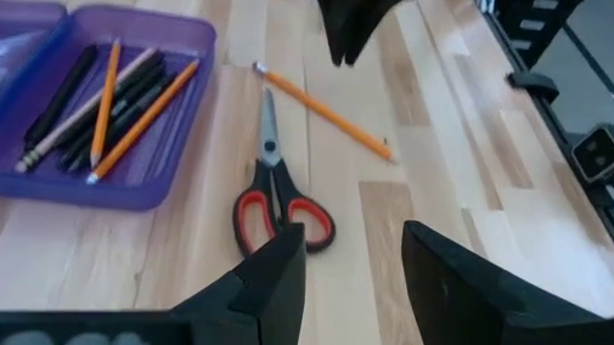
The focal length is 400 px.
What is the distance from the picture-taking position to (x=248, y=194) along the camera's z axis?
31.4cm

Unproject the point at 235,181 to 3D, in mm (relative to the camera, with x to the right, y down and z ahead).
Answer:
(-59, 8, 331)

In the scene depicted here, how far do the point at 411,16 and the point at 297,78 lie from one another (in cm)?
23.1

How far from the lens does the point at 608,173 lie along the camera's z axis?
355 millimetres

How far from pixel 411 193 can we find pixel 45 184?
28.3 centimetres

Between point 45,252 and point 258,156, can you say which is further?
point 258,156

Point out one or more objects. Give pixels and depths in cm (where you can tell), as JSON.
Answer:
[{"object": "pencil", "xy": [322, 112], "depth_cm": 39.3}, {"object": "scissors", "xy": [275, 184], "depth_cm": 32.9}, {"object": "box", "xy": [155, 160]}]

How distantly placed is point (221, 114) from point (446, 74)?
274 mm

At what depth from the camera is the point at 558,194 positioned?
37.1cm

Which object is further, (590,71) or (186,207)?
(590,71)

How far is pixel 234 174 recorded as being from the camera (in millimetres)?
336

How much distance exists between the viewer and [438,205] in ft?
1.13

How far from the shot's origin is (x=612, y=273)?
32.2 cm

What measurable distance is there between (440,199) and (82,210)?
0.29 metres

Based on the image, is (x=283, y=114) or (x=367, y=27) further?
(x=283, y=114)

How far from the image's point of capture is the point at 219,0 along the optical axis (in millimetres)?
501

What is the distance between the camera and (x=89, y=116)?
341 millimetres

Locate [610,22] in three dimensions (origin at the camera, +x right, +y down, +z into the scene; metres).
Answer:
(2.073, -1.025, 2.574)
